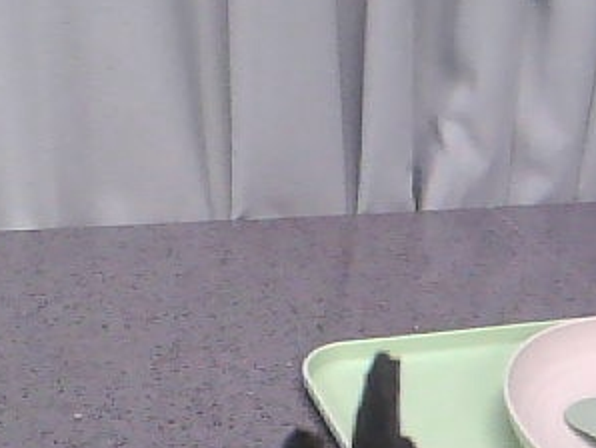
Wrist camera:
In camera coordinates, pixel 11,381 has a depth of 54.9 cm.
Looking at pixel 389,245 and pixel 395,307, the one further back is pixel 389,245.
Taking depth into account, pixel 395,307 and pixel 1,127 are 30.6 cm apart.
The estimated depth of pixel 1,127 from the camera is 71.6 cm.
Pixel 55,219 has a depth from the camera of 75.3 cm.
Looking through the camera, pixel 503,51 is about 80.2 cm away.
